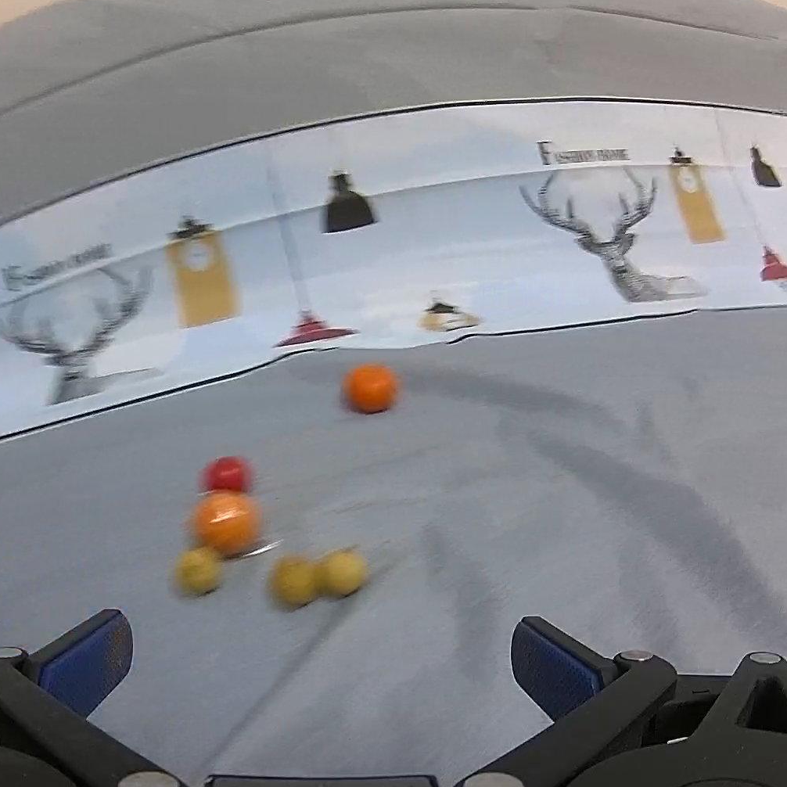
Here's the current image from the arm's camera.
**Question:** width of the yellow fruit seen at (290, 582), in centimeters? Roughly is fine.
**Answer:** I'd estimate 3 cm.

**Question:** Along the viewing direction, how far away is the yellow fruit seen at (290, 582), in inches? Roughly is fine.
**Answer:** Maybe 12 in.

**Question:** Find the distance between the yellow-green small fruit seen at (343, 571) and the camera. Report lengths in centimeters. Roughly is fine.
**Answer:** Roughly 31 cm.

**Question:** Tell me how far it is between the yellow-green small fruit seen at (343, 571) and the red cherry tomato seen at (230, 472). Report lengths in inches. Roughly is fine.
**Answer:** About 5 in, straight-line.

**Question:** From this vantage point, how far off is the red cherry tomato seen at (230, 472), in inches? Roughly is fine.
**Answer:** About 15 in from the camera.

